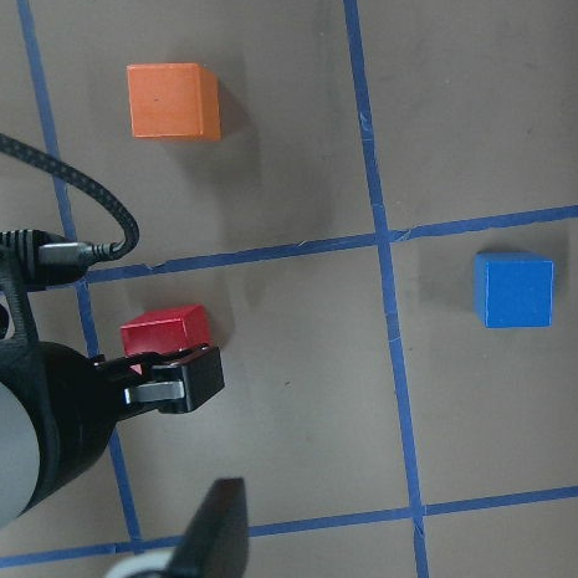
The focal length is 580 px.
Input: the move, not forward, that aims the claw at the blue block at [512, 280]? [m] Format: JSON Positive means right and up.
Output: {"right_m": 0.086, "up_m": 0.029}
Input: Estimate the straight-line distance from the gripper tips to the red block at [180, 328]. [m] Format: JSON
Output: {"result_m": 0.303}
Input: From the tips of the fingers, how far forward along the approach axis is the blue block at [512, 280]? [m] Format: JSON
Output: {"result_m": 0.261}
